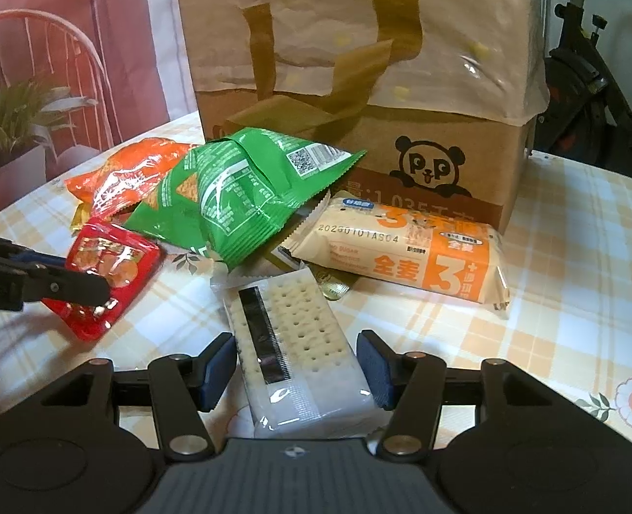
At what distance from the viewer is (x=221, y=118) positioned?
31.3 centimetres

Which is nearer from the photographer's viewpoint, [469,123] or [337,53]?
[469,123]

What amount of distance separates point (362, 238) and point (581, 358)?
135 mm

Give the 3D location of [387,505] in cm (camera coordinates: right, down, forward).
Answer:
(1.1, 3.6, 4.3)

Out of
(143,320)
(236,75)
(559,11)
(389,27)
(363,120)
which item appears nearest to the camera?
(389,27)

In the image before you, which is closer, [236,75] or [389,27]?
[389,27]

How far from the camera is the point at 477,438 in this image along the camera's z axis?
0.06m

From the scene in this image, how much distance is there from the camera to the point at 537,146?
113.2cm

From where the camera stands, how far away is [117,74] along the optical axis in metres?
0.51

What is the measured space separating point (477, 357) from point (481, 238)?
65mm

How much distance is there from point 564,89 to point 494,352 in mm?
1236

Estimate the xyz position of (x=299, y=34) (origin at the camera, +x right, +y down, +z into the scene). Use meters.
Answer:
(-0.009, -0.149, 0.211)

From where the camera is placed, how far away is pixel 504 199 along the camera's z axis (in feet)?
0.64

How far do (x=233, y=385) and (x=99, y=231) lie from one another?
0.14 meters

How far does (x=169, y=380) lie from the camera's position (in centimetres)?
7.9

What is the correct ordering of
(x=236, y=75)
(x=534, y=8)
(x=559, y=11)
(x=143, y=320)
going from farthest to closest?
(x=559, y=11) → (x=236, y=75) → (x=143, y=320) → (x=534, y=8)

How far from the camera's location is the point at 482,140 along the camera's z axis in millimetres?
182

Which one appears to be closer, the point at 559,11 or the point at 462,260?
the point at 462,260

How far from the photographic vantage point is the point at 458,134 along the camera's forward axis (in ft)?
0.62

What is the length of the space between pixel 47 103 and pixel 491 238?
2.043ft

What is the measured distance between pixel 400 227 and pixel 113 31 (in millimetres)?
606

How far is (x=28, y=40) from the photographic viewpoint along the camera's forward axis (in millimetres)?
352

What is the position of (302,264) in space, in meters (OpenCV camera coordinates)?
(-0.008, 0.004, 0.202)
